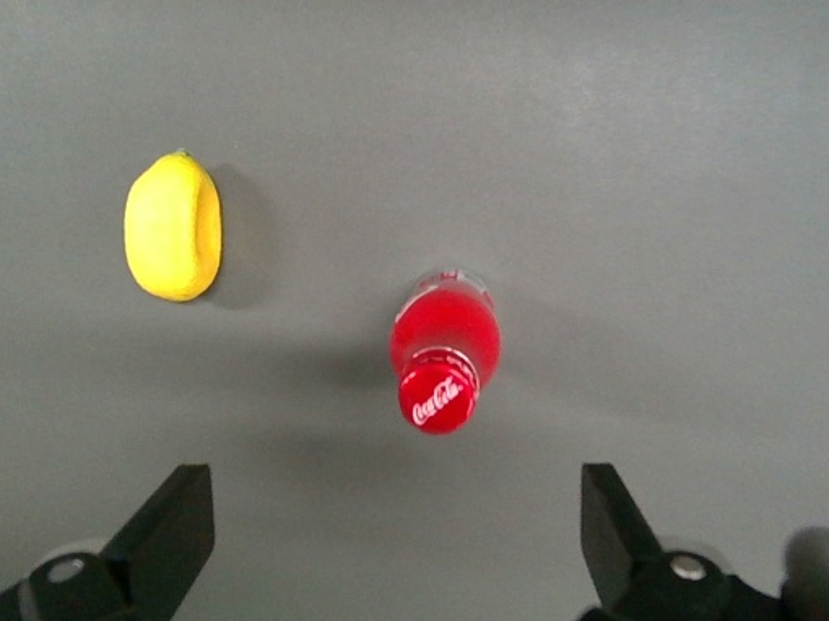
Along where the gripper points, the separation between its tips and the bottle is 7.4cm.
The TCP must translate sideways to align with the bottle, by 1.5cm right.
Counting only the direction the gripper points, the red cap is ahead of the jaw tips by 5.4cm.
The sideways correction needed to align the end effector with the red cap is 1.3cm right.
